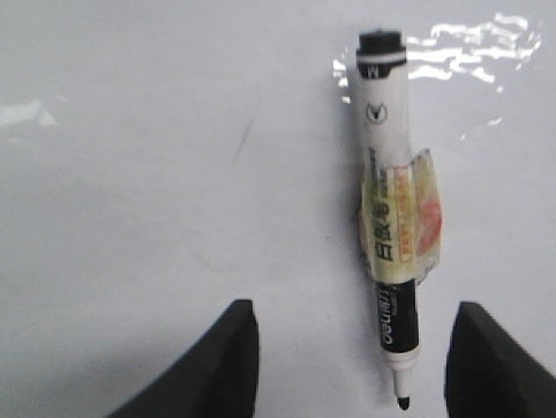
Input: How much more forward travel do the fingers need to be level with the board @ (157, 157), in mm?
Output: 90 millimeters.
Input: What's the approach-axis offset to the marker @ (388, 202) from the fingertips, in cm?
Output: 6.8 centimeters.
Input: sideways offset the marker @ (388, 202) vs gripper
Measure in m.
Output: Right by 0.012 meters.
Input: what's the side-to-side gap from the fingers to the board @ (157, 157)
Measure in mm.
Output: Left by 66 millimeters.
